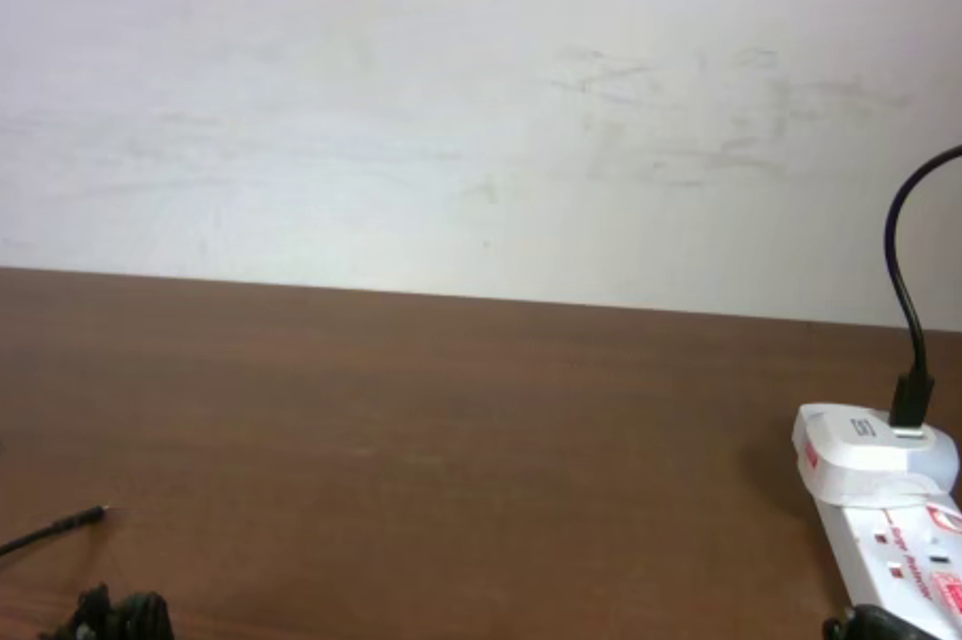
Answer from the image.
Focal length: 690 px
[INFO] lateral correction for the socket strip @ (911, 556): right 7 in
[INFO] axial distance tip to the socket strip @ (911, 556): 7 in
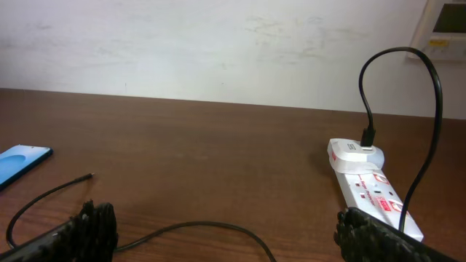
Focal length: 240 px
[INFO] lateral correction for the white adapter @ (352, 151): right 7 in
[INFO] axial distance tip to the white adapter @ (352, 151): 9 in
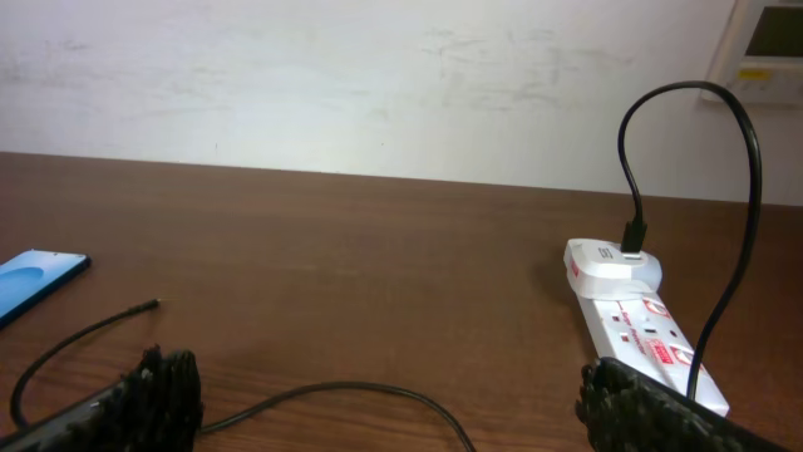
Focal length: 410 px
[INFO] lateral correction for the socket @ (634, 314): right 8 in
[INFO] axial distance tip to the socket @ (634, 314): 8 in
